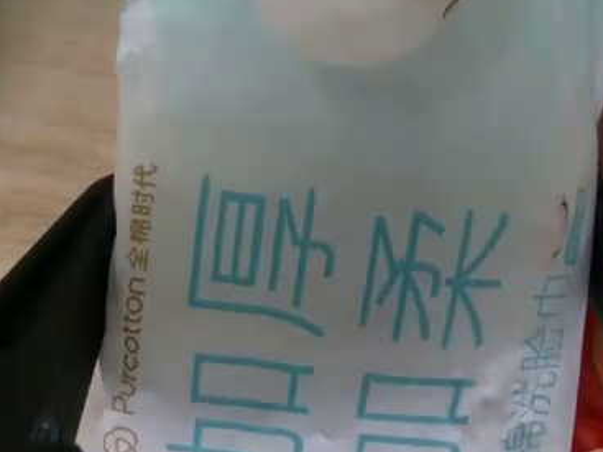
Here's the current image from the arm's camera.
Taking the spot at pixel (x=13, y=398) as the reference, the spot at pixel (x=12, y=0) is farther away by eight centimetres.
The estimated depth of the spot at pixel (x=15, y=59) from the camera is fifteen centimetres.
The segment joining the spot at pixel (x=15, y=59) and the spot at pixel (x=13, y=398) has a length of twelve centimetres.
The distance from the camera to the spot at pixel (x=22, y=129) is fifteen centimetres.
The depth gap between the spot at pixel (x=74, y=298) and the farther spot at pixel (x=32, y=201) is seven centimetres.
Measured from the camera, the spot at pixel (x=32, y=28) is fifteen centimetres away.
